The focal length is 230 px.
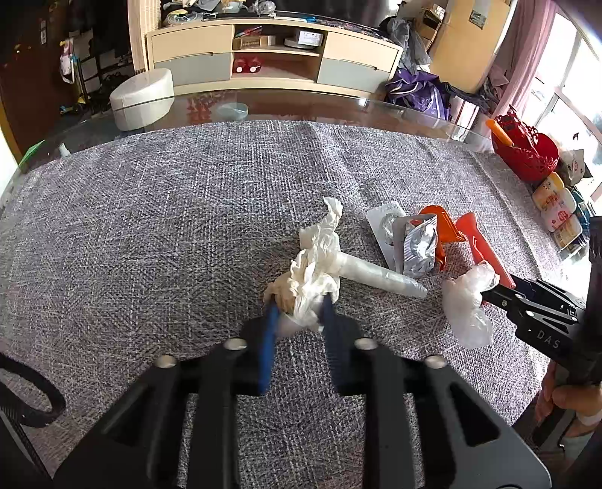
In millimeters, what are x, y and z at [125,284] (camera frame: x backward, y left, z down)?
(-127, 125, 30)

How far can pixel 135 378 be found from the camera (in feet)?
0.32

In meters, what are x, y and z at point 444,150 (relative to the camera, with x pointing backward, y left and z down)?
(-0.308, -0.236, -0.151)

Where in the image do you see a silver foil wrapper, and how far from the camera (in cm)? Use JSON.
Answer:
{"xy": [417, 248], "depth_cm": 14.1}

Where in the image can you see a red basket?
(526, 158)

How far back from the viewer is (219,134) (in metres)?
0.23

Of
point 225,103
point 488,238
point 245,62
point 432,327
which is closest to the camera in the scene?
point 432,327

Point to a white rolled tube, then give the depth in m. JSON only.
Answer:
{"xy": [376, 275], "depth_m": 0.142}

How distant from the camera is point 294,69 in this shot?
1197 millimetres

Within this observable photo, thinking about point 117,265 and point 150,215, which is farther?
point 150,215

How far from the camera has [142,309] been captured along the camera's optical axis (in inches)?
4.79

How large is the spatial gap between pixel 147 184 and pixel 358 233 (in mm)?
193

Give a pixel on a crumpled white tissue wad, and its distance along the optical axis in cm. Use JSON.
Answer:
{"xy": [316, 263], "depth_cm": 13.2}

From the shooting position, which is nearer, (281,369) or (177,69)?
(281,369)

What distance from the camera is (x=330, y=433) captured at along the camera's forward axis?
0.10m

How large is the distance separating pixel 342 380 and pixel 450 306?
4.81 inches

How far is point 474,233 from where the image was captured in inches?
6.44

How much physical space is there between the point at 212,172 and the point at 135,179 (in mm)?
82

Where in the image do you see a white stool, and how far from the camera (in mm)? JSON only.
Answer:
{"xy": [143, 98], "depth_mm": 651}

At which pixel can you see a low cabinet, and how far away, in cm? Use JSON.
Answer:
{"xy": [271, 56], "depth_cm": 112.1}

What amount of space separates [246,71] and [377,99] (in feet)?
2.83

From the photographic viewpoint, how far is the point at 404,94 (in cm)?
114.4

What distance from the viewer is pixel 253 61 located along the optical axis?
1068 mm
